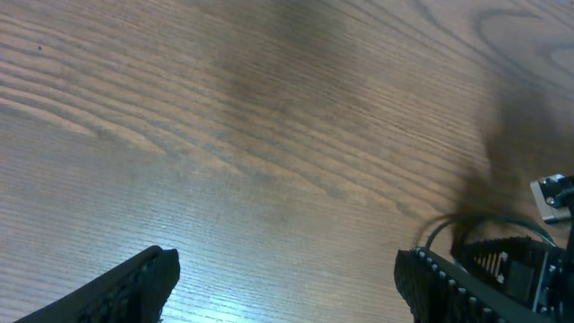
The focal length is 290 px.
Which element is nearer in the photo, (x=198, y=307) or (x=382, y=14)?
(x=198, y=307)

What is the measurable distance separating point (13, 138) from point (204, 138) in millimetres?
154

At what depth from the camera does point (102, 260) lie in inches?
9.97

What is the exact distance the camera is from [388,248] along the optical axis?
0.313 meters

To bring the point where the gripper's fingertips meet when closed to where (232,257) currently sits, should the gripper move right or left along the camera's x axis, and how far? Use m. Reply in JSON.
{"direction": "left", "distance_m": 0.053}

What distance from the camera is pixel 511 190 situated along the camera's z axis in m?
0.351

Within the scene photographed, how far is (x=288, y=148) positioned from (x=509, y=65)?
30.1 centimetres

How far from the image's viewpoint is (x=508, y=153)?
1.155 feet

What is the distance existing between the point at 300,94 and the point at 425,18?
178mm

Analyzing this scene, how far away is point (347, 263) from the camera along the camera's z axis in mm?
303

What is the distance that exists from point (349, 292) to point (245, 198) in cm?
14.7

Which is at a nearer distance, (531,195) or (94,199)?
(94,199)

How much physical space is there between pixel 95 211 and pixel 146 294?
21.2cm

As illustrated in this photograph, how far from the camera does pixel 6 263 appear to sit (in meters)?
0.238

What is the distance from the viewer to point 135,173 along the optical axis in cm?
26.1

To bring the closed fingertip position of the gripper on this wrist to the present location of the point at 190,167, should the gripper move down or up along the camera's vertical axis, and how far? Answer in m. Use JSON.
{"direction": "up", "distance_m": 0.029}

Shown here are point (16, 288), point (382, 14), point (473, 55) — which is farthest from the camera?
point (473, 55)

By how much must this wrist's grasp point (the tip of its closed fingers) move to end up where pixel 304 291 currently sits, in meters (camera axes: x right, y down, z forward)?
(0.016, 0.096, 0.197)

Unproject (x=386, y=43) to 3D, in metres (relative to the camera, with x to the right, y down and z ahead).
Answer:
(0.107, -0.131, 0.320)

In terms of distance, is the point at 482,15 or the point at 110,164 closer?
the point at 110,164

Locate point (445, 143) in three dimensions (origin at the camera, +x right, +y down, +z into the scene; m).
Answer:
(0.179, -0.022, 0.333)

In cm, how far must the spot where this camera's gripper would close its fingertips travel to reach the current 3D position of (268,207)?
19.3

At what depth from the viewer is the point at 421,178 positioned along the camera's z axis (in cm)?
32.5

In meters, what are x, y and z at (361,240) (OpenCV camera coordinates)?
(0.077, 0.082, 0.307)

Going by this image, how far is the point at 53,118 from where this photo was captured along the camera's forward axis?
248 millimetres

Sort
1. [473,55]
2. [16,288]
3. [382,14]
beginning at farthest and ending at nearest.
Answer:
[473,55], [382,14], [16,288]

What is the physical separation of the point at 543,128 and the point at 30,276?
0.570 m
